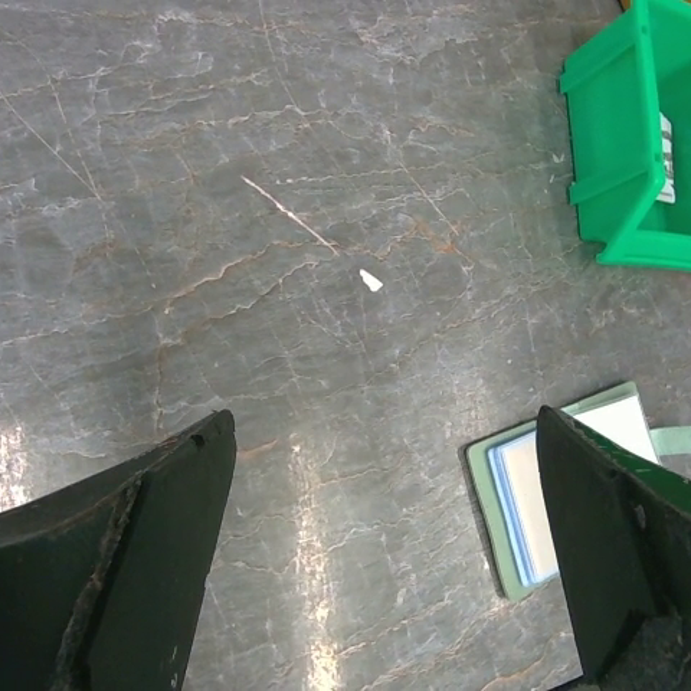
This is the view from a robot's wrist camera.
How far apart sideways are the gripper tips and the green bin at (668, 58), and in what direction?
[a] 221 millimeters to the right
[b] 221 millimeters to the left
a
How far is the green bin at (668, 58) beyond where the jaws currently end, along the gripper axis?
[a] 618 millimeters
[b] 373 millimeters
[c] 1025 millimeters
[d] 1700 millimeters
b
